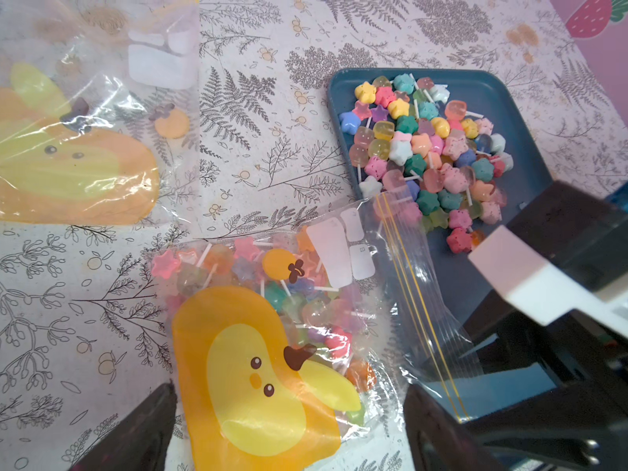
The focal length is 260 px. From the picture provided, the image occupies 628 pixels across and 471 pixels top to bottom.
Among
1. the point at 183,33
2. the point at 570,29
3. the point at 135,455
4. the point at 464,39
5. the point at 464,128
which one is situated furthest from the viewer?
the point at 570,29

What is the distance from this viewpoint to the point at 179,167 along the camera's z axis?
8.55 inches

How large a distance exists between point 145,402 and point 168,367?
0.381 feet

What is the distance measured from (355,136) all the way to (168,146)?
0.179 metres

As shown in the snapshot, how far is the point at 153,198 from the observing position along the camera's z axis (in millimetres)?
203

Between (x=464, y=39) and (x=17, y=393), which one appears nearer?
(x=17, y=393)

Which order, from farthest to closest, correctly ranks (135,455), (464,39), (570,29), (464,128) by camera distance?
(570,29)
(464,39)
(464,128)
(135,455)

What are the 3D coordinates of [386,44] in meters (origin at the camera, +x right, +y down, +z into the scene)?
(0.090, -0.226, 0.350)

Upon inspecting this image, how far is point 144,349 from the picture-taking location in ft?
0.563

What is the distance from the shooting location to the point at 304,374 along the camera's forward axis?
0.172 metres

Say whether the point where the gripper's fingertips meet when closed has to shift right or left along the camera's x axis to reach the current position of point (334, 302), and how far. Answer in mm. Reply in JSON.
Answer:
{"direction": "right", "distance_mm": 22}

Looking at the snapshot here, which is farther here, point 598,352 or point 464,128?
point 464,128

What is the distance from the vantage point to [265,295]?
184mm

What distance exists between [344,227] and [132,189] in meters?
0.172

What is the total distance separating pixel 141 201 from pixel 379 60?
1.020 ft

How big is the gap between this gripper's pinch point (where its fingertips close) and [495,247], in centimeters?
9.9

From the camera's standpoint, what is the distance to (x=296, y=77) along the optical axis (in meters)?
0.287

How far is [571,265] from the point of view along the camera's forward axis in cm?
9.9

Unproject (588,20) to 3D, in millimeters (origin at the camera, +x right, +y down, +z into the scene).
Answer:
(483, -356, 523)

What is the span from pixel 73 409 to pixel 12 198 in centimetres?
13.9

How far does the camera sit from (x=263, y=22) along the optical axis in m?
0.296

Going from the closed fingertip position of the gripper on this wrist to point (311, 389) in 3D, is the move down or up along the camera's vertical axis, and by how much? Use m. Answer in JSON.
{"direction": "down", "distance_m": 0.043}

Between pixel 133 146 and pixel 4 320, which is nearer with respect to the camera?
pixel 4 320

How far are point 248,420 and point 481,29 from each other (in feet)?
1.837

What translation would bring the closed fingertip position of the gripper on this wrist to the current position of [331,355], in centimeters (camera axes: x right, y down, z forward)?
(2.0, 2.7, 9.3)

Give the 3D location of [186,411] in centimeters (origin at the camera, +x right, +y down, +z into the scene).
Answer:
(-7.9, 10.2, 15.3)

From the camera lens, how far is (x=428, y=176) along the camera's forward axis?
274 millimetres
